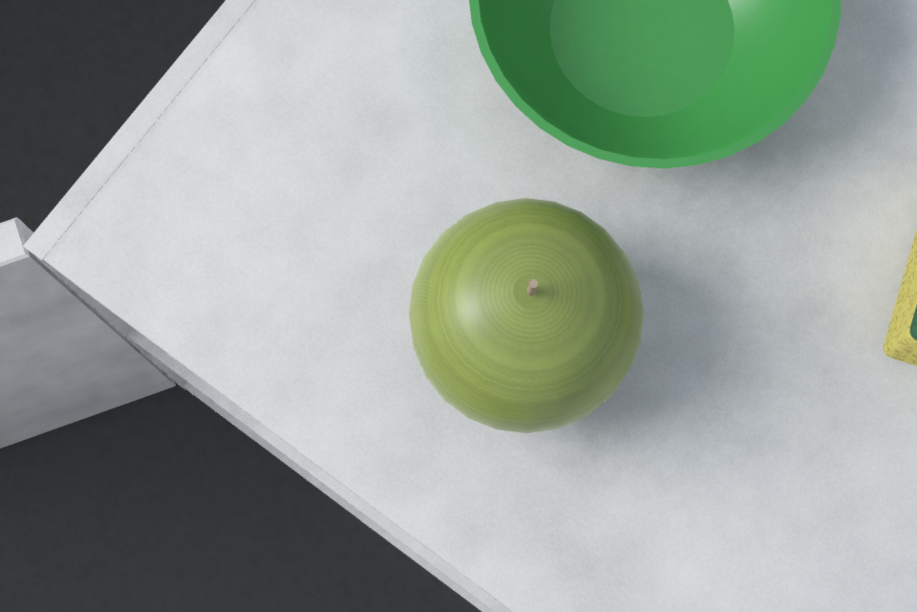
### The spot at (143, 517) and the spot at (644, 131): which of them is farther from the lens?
I'd go with the spot at (143, 517).

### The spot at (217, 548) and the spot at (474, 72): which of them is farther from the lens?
I'd go with the spot at (217, 548).

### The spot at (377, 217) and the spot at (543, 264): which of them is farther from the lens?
I'd go with the spot at (377, 217).

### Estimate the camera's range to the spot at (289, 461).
About 73.4 cm from the camera.

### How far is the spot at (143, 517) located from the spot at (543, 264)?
Around 38.0 cm.

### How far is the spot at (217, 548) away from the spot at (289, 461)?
Around 5.5 cm.

